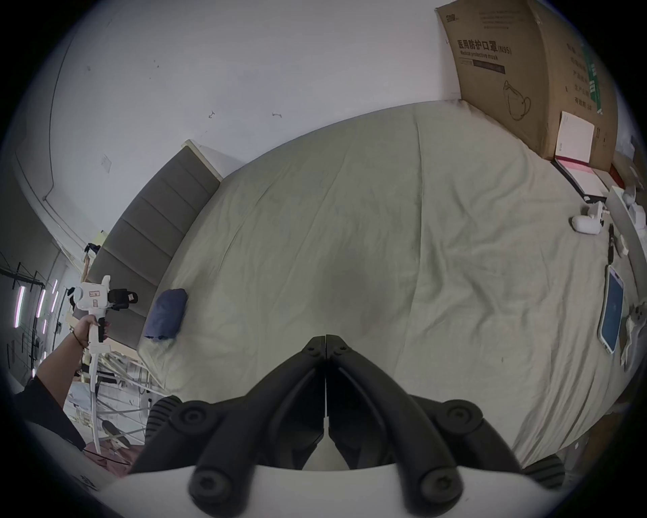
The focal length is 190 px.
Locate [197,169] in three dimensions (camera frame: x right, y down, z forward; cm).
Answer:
(-78.2, -55.9, 93.4)

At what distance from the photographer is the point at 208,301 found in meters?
0.422

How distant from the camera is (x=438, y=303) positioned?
216 millimetres

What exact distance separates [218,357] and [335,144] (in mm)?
728

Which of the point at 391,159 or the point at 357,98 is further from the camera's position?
the point at 357,98

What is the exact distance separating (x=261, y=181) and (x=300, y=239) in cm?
45.1

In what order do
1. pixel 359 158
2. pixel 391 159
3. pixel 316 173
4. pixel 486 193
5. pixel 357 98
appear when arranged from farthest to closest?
pixel 357 98 > pixel 316 173 > pixel 359 158 > pixel 391 159 > pixel 486 193

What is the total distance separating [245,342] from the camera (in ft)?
1.009

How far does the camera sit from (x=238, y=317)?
0.346 m

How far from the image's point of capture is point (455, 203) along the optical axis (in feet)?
0.915

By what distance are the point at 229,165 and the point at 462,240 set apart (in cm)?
129.8

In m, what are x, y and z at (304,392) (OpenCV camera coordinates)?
(-0.008, 0.056, 0.067)

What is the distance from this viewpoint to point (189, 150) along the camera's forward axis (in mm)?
878

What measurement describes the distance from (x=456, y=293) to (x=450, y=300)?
0.014m

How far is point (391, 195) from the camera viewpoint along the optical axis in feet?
1.163

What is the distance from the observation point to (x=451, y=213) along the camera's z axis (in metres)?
0.274

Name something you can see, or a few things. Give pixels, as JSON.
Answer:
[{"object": "brown box", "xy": [524, 69]}, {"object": "phone", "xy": [611, 312]}]

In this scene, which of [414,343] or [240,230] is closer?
[414,343]
